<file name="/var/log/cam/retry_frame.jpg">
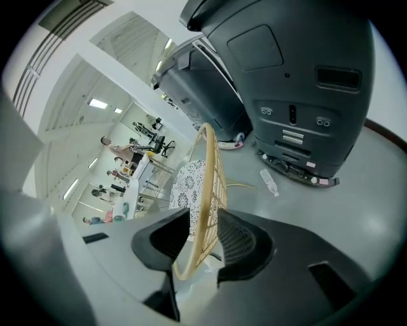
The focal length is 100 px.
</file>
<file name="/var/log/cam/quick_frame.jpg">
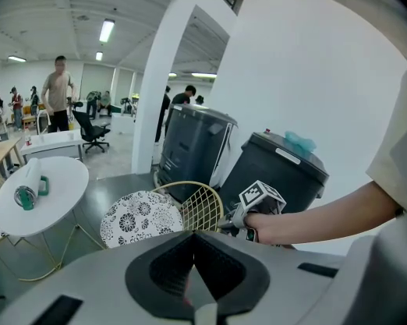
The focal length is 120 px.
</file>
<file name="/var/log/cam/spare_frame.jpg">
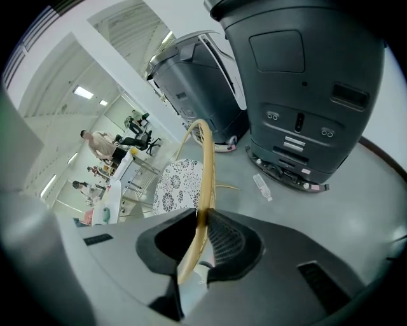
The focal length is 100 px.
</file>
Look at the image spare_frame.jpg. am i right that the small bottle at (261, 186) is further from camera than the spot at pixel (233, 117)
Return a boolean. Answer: False
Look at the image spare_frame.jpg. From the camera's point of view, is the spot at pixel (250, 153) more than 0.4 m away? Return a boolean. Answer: True
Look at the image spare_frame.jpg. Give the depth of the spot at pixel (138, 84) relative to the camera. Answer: The spot at pixel (138, 84) sits about 0.815 m away.
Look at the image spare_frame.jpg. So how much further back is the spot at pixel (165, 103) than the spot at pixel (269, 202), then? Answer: Close to 0.521 m.
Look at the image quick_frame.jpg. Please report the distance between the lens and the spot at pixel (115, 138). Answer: I'd estimate 2.961 m.
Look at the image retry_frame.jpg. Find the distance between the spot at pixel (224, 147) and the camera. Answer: I'd say 1.100 m.
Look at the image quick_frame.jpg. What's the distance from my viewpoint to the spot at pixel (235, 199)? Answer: Estimated at 0.785 m.
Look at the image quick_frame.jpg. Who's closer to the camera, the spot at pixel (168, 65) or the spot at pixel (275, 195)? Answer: That would be the spot at pixel (275, 195).
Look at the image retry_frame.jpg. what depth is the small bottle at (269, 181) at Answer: The camera is 0.646 m from the small bottle at (269, 181).
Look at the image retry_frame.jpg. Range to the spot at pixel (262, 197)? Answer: 0.642 m or so.
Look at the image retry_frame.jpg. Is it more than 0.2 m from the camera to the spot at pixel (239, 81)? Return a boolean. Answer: True
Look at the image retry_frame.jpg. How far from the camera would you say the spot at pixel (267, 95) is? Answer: I'd estimate 0.282 m.
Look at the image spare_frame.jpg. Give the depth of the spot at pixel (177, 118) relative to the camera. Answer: It's 1.318 m away.
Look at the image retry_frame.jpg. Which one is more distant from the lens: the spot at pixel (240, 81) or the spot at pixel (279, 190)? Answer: The more distant is the spot at pixel (279, 190).
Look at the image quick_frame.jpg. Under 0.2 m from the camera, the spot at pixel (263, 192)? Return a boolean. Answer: False
